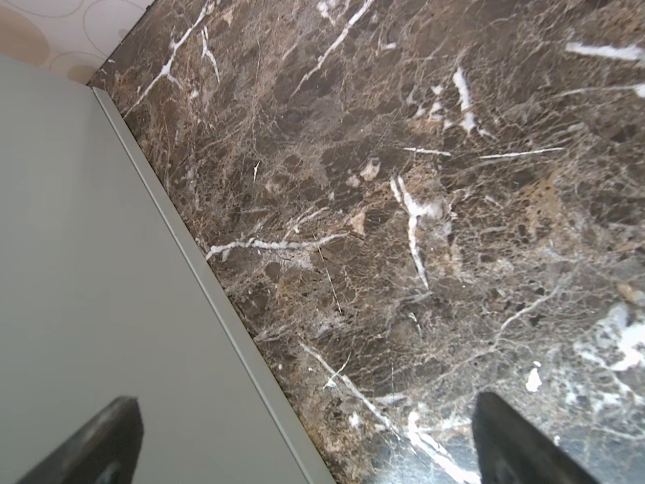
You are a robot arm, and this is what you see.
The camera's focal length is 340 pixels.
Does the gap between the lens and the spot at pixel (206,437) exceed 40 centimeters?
no
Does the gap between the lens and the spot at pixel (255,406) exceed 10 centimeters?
yes
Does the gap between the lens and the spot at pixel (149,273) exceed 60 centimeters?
no
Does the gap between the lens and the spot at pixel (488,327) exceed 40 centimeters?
no
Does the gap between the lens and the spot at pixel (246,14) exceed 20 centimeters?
yes
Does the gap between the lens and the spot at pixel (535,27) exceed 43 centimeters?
no
